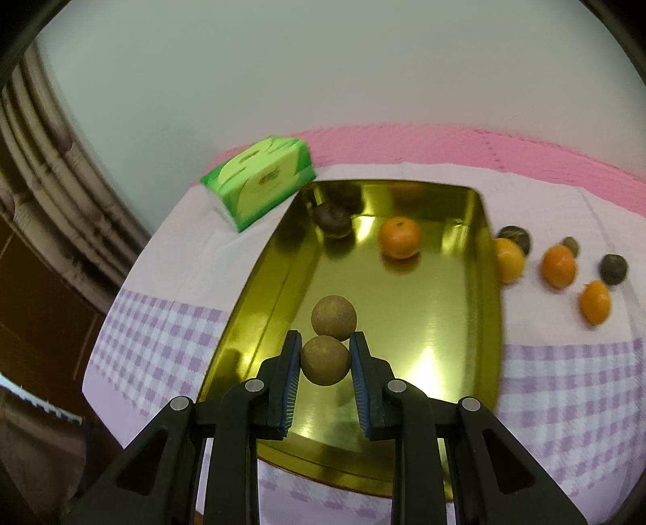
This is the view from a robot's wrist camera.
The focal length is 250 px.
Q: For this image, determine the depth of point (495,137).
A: 0.315 m
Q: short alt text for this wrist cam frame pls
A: Robot gripper reaching for fruit on a tray
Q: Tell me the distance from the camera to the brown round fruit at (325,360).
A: 0.100 m
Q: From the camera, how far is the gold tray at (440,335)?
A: 0.170 m
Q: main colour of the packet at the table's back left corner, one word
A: green
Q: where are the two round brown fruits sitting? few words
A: in the shiny tray
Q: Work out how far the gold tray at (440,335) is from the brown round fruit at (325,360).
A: 0.112 m
